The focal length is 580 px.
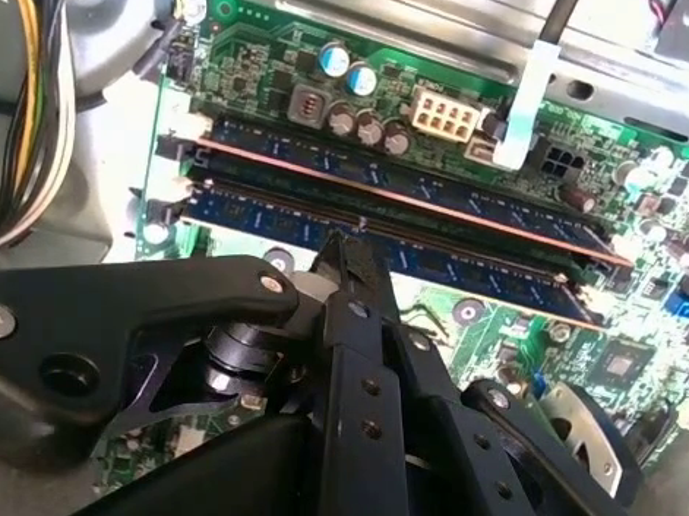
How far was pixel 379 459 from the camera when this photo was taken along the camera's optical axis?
75mm

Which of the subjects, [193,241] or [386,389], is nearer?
[386,389]

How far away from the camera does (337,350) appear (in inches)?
3.80

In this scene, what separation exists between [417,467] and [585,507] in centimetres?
2.9

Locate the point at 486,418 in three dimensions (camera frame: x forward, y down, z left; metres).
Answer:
(0.099, 0.028, -0.025)

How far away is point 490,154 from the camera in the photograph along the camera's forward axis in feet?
0.608

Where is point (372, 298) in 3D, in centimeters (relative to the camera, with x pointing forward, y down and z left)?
(13.2, 0.9, -0.6)

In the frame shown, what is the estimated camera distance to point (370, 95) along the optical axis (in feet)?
0.601

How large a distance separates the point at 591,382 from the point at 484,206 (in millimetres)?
109

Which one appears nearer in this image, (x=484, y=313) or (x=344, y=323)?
(x=344, y=323)

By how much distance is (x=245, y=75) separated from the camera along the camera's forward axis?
0.179 metres

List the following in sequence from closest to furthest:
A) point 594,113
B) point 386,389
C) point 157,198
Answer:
1. point 386,389
2. point 157,198
3. point 594,113

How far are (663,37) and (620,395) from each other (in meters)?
0.142

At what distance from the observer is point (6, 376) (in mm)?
61

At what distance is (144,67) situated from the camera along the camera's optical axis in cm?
17.4

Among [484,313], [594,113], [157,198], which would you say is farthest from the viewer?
[484,313]

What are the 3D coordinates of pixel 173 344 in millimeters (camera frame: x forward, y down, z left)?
(93, 14, 28)

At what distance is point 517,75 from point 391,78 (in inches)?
1.71

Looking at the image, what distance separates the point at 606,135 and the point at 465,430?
0.464 feet

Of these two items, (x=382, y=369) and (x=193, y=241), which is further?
(x=193, y=241)

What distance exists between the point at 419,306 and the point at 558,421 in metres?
0.065

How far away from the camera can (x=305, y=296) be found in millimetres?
122

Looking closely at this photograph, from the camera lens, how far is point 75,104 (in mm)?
184
